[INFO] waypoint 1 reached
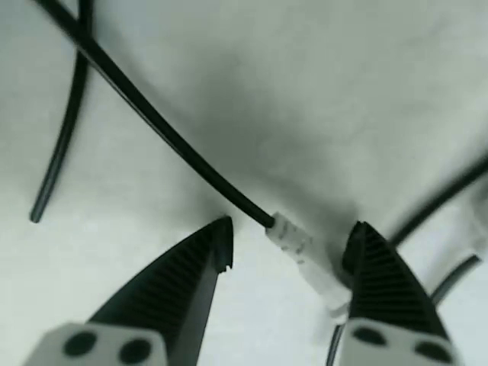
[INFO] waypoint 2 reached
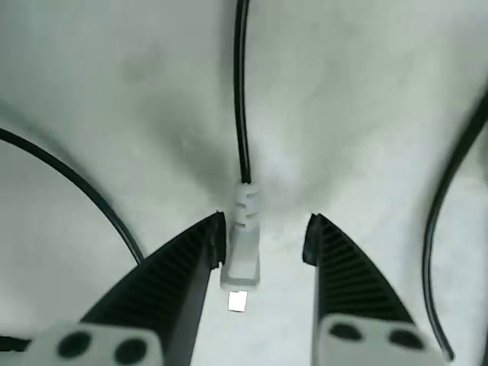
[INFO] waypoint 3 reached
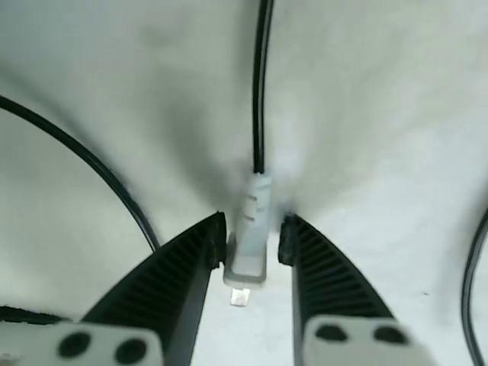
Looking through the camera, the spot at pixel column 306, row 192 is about eleven centimetres away.
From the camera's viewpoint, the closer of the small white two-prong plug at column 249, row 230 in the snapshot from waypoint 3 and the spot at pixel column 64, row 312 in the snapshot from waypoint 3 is the small white two-prong plug at column 249, row 230 in the snapshot from waypoint 3.
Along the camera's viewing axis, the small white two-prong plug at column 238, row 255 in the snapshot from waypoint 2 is twelve centimetres out.
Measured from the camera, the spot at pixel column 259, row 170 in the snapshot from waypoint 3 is eleven centimetres away.
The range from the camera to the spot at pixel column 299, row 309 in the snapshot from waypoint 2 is fifteen centimetres.
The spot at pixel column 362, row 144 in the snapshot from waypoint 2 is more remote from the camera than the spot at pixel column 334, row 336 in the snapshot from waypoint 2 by four centimetres.
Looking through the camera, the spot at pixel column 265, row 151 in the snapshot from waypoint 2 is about twelve centimetres away.
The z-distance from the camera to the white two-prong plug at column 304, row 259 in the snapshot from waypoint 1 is twelve centimetres.
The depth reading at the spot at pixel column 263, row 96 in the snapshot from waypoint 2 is eleven centimetres.
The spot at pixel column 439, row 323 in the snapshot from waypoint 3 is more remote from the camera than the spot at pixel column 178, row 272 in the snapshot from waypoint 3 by four centimetres.
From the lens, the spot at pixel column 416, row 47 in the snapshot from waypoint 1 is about ten centimetres away.
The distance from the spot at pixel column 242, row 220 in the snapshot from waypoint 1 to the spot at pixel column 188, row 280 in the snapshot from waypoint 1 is three centimetres.
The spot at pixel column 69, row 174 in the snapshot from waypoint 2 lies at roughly twelve centimetres from the camera.
